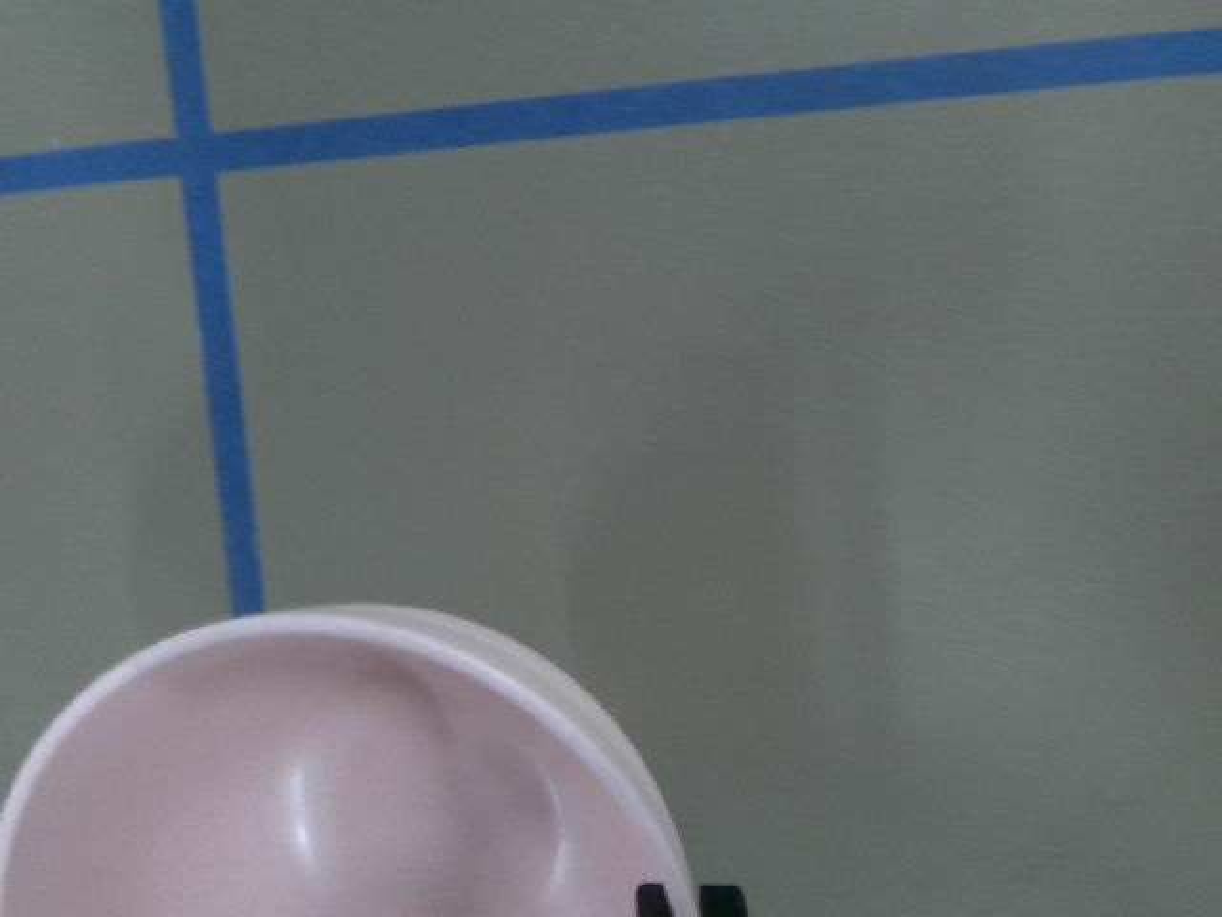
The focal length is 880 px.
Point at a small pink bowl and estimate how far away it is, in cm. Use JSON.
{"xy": [340, 759], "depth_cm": 19.8}
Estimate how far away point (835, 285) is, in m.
0.212
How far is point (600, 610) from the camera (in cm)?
22.8
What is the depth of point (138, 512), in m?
0.242
